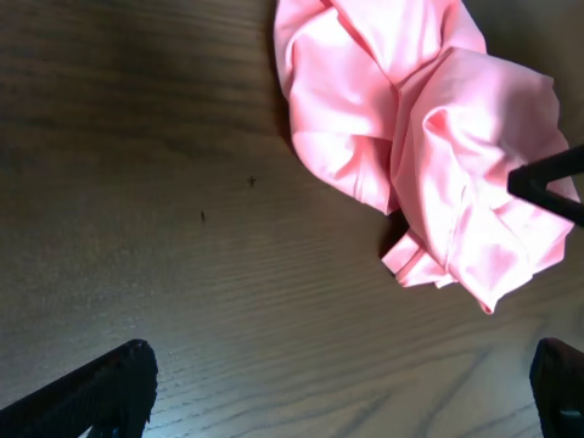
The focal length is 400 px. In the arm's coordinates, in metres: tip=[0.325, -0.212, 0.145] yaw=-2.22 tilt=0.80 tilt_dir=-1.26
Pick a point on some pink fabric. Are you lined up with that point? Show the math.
Pink fabric: pixel (421, 116)
Where the gripper would land if lowered vertically: (194, 316)
Gap right in the picture ≈ 0.111 m
Gap up in the picture ≈ 0.122 m
Picture right, in the arm's axes = (cos(yaw), sin(yaw)) = (cos(-2.22), sin(-2.22)) = (-0.605, -0.797)
Picture up, in the arm's axes = (-sin(yaw), cos(yaw)) = (0.797, -0.605)
Move = gap right × picture right + gap up × picture up = 0.111 × (-0.605, -0.797) + 0.122 × (0.797, -0.605) = (0.030, -0.162) m
Target = tip + move = (0.325, -0.212) + (0.030, -0.162) = (0.355, -0.374) m
Length of the move = √(0.030² + (-0.162)²) = 0.165 m
Lined up (within 0.02 m)? 0.165 ≥ 0.02, so no
